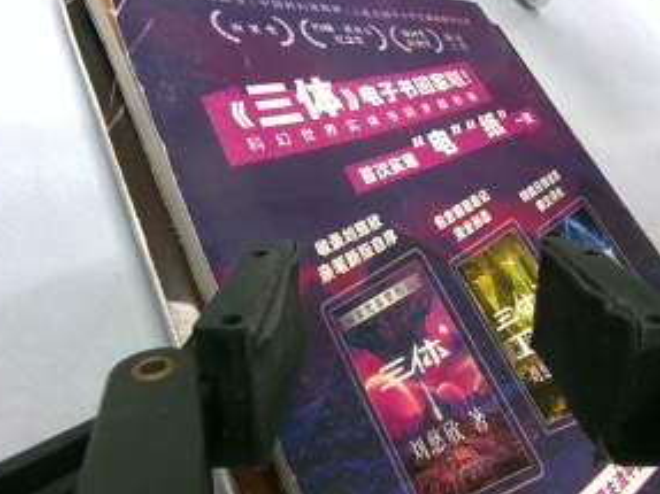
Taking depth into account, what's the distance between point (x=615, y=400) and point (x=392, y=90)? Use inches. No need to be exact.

5 in

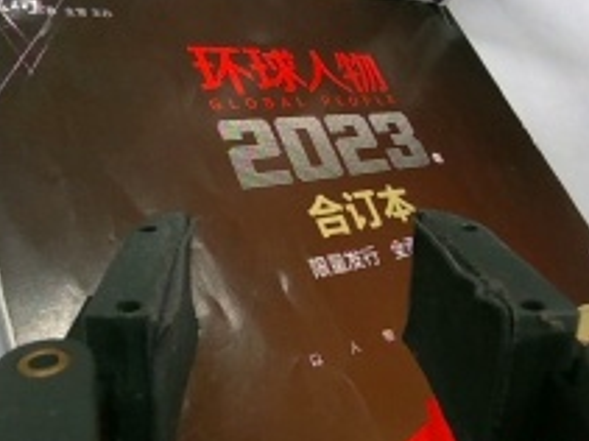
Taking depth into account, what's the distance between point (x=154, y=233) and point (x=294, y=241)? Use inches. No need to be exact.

3 in

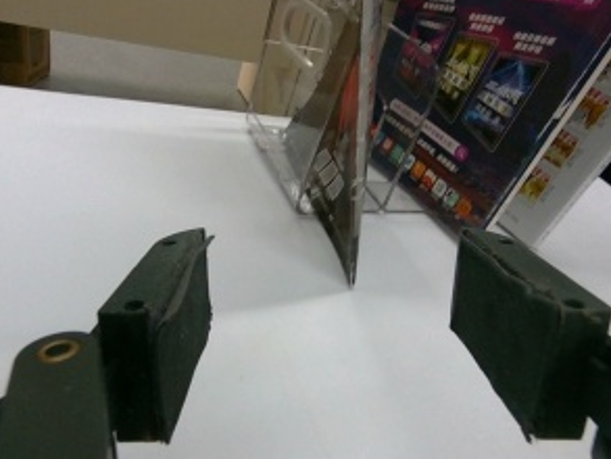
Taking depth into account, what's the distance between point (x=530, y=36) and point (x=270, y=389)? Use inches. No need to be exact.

12 in

